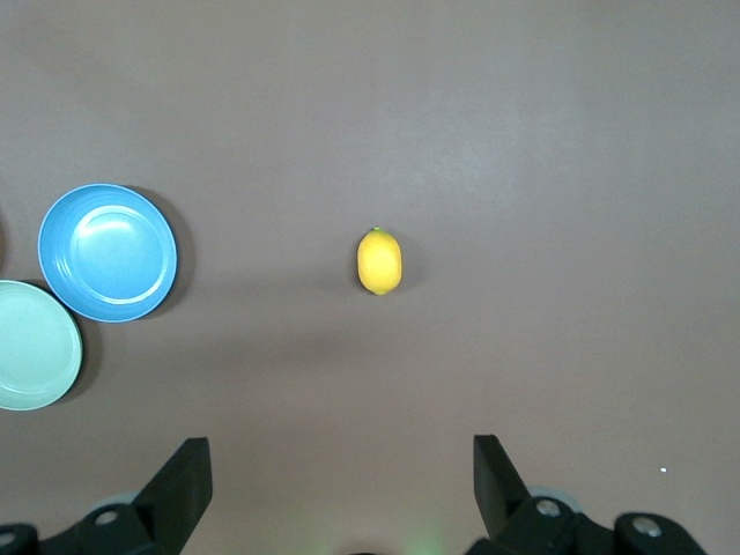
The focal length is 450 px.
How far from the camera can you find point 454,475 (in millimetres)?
694

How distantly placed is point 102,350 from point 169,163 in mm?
304

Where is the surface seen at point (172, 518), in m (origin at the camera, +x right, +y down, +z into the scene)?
(-0.054, 0.065, 0.120)

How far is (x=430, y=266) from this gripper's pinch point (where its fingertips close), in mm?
496

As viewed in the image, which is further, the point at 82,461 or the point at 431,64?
the point at 82,461

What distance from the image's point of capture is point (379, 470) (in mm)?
696

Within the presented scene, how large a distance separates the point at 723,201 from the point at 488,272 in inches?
13.35

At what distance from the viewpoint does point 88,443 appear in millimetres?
703

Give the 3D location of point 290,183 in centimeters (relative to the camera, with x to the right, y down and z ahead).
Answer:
(-11.6, -13.6, 63.2)

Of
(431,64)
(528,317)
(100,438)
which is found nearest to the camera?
(431,64)

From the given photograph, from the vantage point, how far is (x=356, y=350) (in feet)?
2.190

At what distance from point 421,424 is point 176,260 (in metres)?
0.437

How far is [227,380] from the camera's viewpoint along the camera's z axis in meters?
0.680

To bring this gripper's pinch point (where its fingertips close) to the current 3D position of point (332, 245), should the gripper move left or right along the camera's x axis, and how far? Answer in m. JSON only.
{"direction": "left", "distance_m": 0.047}

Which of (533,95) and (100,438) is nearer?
(533,95)

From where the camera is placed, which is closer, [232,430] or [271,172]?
[271,172]

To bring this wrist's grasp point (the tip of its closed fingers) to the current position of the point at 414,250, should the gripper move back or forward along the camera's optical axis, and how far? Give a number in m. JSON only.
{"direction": "forward", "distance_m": 0.478}

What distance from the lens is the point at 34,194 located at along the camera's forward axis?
0.644m

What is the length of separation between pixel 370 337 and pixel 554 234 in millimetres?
302

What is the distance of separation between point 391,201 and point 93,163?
43.0 centimetres

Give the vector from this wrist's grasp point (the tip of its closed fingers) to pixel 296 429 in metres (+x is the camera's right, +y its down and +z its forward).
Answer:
(-0.107, 0.172, 0.526)

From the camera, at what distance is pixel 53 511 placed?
28.45 inches

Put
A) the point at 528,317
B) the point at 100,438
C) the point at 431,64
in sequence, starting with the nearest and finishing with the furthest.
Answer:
the point at 431,64, the point at 528,317, the point at 100,438

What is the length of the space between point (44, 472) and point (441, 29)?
902 mm

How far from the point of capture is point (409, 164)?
0.623 m

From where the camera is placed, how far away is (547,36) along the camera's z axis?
59.2 centimetres

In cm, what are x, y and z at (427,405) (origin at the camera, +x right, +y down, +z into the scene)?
(8.2, 19.1, 67.7)
